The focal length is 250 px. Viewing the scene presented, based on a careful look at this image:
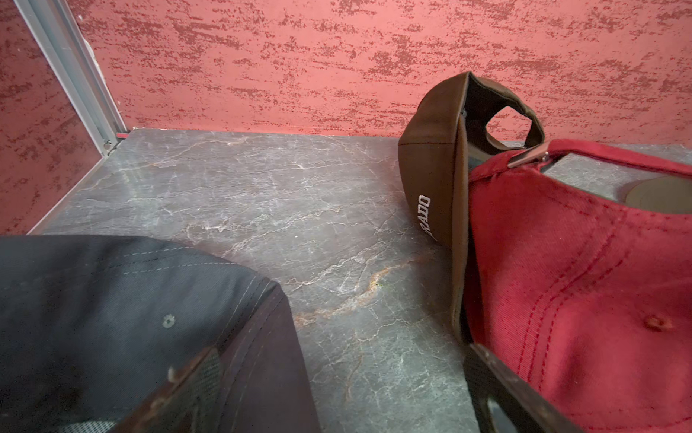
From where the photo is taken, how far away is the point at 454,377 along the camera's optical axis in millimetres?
186

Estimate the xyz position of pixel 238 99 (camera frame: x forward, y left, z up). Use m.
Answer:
(0.392, 0.170, 0.172)

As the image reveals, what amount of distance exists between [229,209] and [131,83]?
26.3 cm

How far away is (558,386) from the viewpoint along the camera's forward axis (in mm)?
117

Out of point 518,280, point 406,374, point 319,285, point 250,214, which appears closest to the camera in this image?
point 518,280

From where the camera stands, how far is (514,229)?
0.125m

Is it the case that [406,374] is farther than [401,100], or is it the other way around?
[401,100]

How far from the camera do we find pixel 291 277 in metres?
0.226

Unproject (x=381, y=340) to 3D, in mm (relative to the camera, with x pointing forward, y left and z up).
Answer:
(198, -28, -91)

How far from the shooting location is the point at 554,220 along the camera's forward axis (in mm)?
109

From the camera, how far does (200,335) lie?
0.150 metres

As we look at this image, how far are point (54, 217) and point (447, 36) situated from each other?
0.520 meters

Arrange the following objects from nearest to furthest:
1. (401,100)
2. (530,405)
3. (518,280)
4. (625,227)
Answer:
(530,405), (625,227), (518,280), (401,100)

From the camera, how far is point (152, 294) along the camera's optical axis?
14.8 cm

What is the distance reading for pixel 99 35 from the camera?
31.8cm

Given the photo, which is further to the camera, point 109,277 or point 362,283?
point 362,283

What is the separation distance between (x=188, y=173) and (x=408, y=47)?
350mm

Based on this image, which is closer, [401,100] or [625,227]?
[625,227]

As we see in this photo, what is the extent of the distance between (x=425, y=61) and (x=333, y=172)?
220 millimetres

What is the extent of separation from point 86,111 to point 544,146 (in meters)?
0.522

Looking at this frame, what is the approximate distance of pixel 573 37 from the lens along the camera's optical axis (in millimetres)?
392

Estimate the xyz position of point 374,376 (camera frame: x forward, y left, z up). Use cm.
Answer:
(18.0, -2.0, -10.7)

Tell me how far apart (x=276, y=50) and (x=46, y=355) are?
1.223ft
